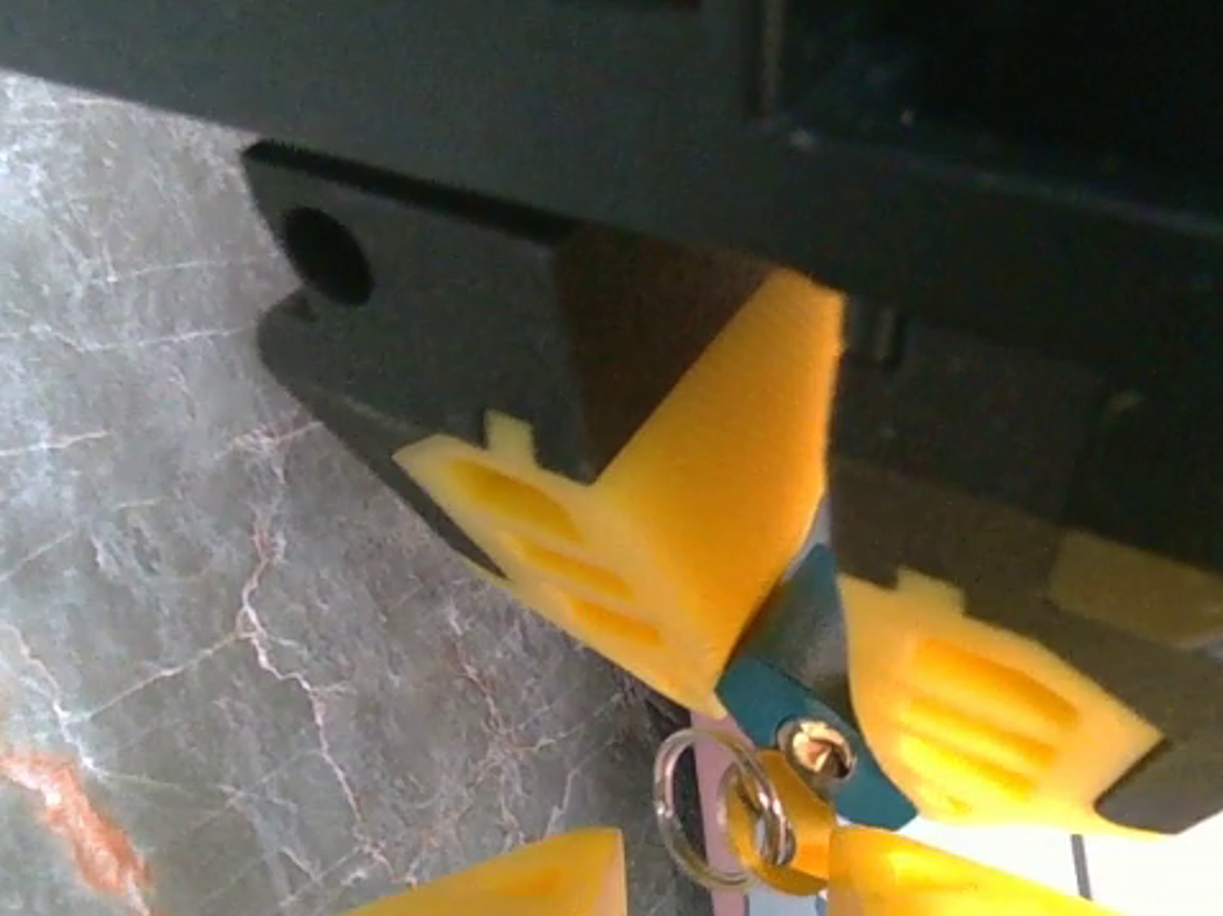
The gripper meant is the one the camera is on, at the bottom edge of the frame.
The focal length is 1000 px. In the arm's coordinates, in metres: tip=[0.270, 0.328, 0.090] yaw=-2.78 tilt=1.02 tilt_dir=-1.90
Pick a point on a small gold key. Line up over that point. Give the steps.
Small gold key: pixel (794, 807)
Where the gripper would land: (351, 836)
Error right in the image ~ 0.013 m
Error up in the image ~ 0.005 m
Image right, in the arm's axes = (cos(yaw), sin(yaw)) = (cos(-2.78), sin(-2.78)) = (-0.935, -0.354)
Image up, in the arm's axes = (-sin(yaw), cos(yaw)) = (0.354, -0.935)
Move = error right * image right + error up * image up = 0.013 * (-0.935, -0.354) + 0.005 * (0.354, -0.935) = (-0.010, -0.009) m
Goal = tip + move = (0.270, 0.328) + (-0.010, -0.009) = (0.260, 0.319) m
Distance to move = sqrt((-0.010)**2 + (-0.009)**2) = 0.013 m
Lined up already (within 0.02 m)? 0.013 < 0.02, so yes
